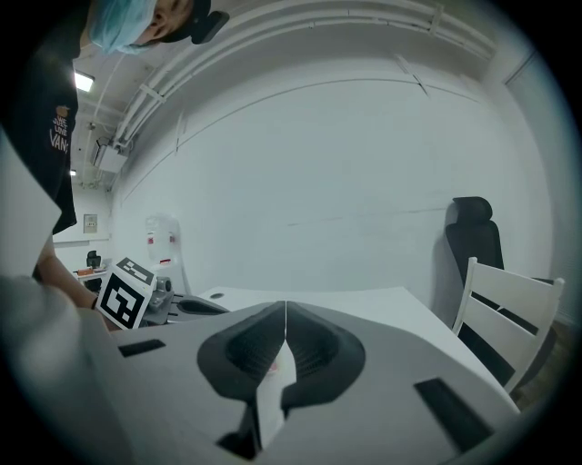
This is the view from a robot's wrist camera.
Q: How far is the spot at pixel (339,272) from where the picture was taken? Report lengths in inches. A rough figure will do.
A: Approx. 29 inches
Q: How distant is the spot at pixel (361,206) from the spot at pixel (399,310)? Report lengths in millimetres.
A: Approx. 556 millimetres
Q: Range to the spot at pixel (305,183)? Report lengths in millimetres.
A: Approx. 788 millimetres
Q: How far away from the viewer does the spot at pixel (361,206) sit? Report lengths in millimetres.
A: Approx. 708 millimetres
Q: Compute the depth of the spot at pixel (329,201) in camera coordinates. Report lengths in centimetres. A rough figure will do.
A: Approx. 75 centimetres
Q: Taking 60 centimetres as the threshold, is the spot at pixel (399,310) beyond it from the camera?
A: No
